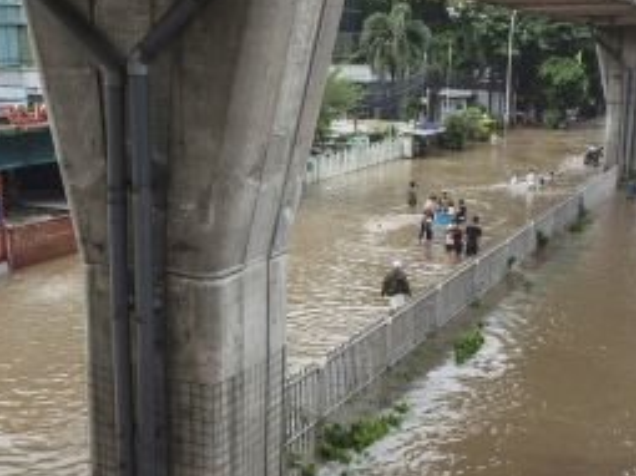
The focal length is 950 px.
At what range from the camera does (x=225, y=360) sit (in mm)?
9247

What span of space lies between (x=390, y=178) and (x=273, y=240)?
34.1 meters

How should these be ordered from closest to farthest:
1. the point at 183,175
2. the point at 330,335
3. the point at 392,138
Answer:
1. the point at 183,175
2. the point at 330,335
3. the point at 392,138

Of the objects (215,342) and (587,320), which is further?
(587,320)

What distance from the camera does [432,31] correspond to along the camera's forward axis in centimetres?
7120

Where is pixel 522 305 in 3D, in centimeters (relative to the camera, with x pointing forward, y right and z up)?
(2147, 444, -152)

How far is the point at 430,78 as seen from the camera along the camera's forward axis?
68468 mm

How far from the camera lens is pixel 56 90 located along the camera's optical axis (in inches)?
367

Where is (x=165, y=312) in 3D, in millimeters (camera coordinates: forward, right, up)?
(9324, -1519, -746)

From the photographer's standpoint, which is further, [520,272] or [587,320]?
[520,272]

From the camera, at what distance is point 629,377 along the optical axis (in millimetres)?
16754

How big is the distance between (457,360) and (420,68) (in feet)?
168

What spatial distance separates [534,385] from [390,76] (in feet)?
171

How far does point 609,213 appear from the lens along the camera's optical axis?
118ft

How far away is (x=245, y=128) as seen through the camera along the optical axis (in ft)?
28.2

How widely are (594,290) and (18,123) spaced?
50.9 ft

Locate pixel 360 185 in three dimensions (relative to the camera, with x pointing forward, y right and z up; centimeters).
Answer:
(4073, 170, 215)

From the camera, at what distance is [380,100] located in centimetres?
6456

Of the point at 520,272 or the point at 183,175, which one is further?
the point at 520,272

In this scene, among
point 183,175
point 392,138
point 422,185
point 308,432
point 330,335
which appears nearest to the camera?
point 183,175

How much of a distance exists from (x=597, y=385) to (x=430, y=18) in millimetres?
58650

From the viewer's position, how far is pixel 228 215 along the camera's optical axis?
29.0 feet

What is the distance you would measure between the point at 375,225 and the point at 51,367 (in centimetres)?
1656
